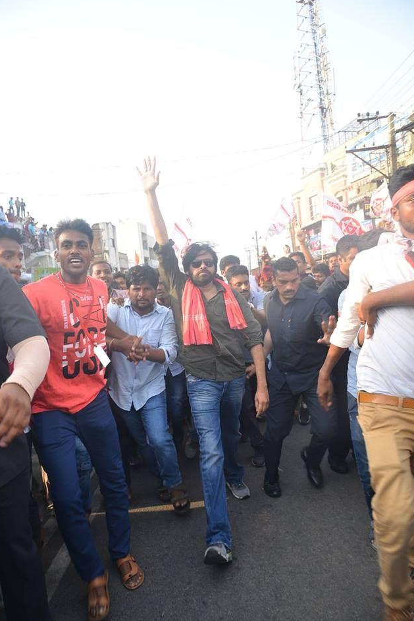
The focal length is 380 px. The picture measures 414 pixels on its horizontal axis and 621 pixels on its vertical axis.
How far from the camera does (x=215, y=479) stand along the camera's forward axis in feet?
8.42

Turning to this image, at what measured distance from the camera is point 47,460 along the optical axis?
7.16 ft

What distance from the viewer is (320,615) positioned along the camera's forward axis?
79.0 inches

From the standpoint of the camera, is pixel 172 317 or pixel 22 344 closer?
pixel 22 344

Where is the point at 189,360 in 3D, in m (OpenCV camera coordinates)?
(-0.13, 0.37, 2.86)

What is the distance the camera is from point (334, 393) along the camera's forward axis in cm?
371

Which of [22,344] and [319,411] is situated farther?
[319,411]

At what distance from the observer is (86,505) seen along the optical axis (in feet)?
10.1

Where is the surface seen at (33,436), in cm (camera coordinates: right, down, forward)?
(-113, 82, 250)

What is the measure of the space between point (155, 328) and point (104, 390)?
36.4 inches

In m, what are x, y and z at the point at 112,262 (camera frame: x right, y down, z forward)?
(-11.59, -5.87, 47.03)

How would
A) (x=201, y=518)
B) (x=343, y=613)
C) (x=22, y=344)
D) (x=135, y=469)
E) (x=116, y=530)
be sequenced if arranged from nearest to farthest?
(x=22, y=344), (x=343, y=613), (x=116, y=530), (x=201, y=518), (x=135, y=469)

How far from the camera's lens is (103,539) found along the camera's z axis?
2.95 metres

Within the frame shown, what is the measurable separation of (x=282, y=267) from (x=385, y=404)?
175 centimetres

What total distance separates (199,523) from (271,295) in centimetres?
204

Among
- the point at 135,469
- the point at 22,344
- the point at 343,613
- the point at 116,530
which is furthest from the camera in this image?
the point at 135,469

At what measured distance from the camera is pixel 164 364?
11.3ft

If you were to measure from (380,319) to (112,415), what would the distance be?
1742 millimetres

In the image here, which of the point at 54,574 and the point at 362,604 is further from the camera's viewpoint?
the point at 54,574

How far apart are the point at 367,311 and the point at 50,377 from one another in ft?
5.99

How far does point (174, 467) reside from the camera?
3.09m

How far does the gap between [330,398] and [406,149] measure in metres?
23.1

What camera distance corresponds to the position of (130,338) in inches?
114
